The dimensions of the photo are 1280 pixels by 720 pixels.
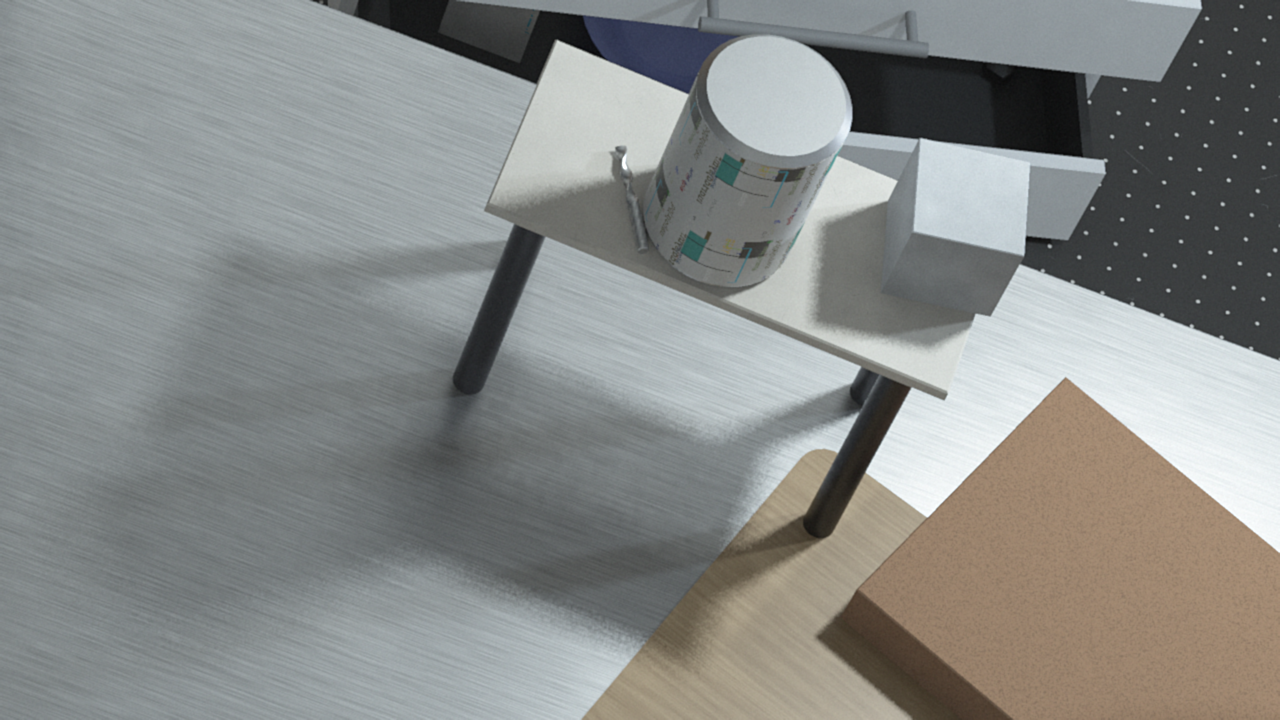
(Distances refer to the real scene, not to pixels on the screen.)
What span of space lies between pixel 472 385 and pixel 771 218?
0.776ft

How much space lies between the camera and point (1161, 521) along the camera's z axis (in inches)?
102.19

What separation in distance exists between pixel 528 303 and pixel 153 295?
19.1cm

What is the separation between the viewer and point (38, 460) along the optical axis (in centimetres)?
249.4

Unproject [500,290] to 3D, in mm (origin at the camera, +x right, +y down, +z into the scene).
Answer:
(-67, -33, 2495)

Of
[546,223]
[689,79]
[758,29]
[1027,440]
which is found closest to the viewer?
[546,223]

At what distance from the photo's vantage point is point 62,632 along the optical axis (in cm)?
244.8

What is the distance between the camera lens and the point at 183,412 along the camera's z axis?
252.8 centimetres

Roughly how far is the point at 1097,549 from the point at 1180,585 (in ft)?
0.15

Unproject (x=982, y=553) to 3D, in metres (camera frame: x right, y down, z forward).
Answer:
(0.169, 0.095, 2.560)

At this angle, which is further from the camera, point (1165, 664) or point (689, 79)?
point (689, 79)

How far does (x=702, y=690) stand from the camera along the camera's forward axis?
2.52m

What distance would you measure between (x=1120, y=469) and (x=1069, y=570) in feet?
0.23

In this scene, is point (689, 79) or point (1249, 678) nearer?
point (1249, 678)

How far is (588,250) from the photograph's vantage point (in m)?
2.44

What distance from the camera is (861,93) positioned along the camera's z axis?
390.6 cm

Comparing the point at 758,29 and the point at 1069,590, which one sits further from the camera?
the point at 758,29

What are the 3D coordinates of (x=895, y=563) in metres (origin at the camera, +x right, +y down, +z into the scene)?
(0.125, 0.100, 2.544)

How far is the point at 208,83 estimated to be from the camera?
8.641ft

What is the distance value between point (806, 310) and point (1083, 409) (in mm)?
229

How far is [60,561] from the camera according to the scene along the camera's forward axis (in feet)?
8.10

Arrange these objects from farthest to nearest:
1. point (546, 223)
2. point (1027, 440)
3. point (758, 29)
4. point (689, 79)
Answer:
point (689, 79), point (758, 29), point (1027, 440), point (546, 223)

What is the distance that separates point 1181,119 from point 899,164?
30.5 centimetres
